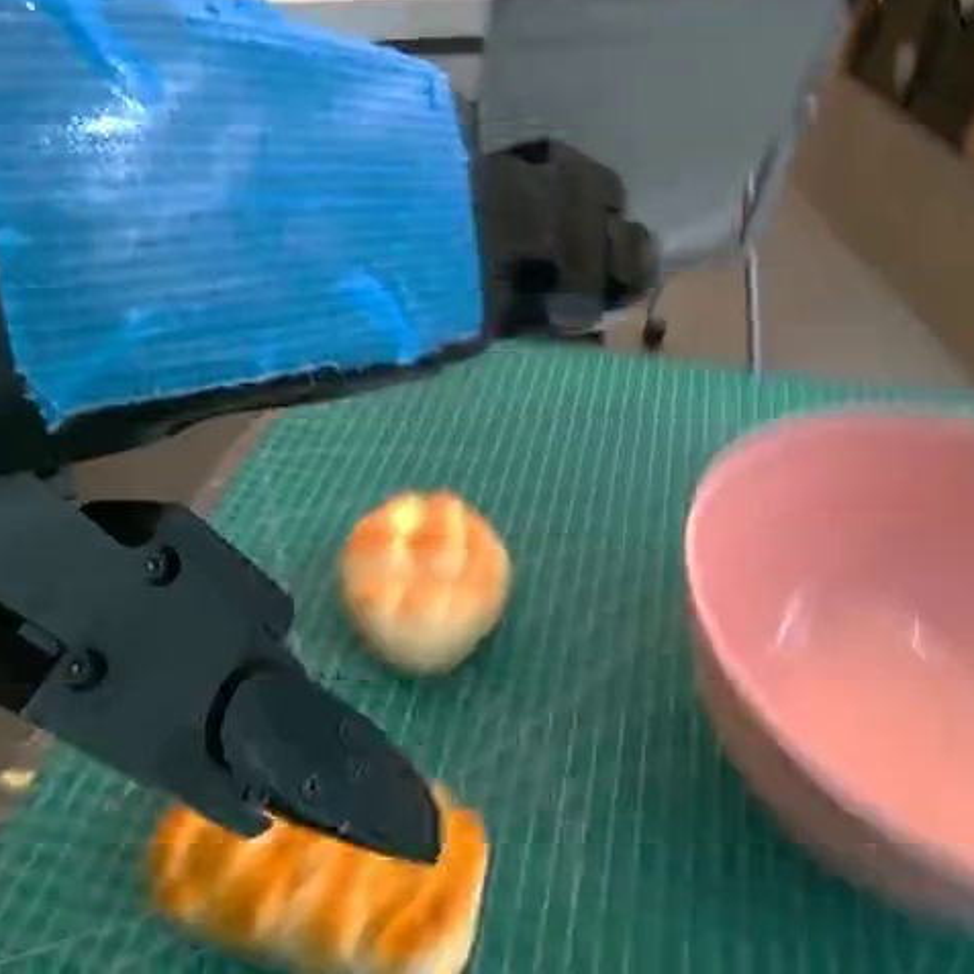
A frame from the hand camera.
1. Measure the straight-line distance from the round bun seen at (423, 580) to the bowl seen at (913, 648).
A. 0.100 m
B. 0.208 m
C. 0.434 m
B. 0.208 m
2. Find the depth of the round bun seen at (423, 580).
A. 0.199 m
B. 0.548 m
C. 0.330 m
C. 0.330 m
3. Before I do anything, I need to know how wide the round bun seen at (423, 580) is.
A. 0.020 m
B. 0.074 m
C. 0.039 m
B. 0.074 m
